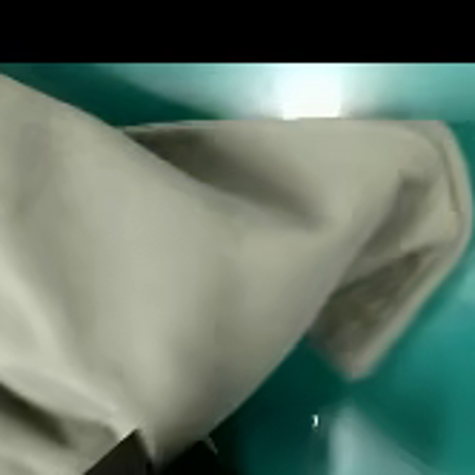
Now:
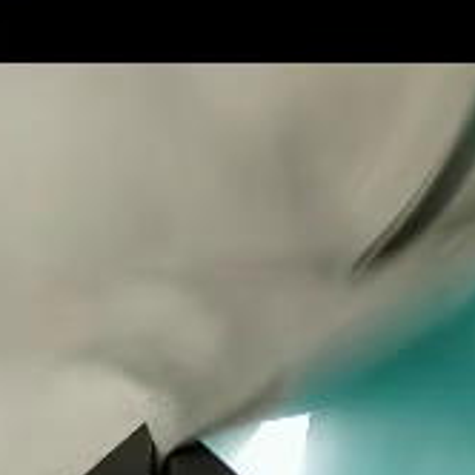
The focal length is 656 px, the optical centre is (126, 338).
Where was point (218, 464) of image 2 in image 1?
on the gripper
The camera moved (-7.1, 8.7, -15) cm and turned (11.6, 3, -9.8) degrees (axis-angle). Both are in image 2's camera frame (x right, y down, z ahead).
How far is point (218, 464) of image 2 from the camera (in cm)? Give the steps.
Match in image 1: it moves with the camera, so can't triangulate
Depth by eye ≈ 13.5 cm
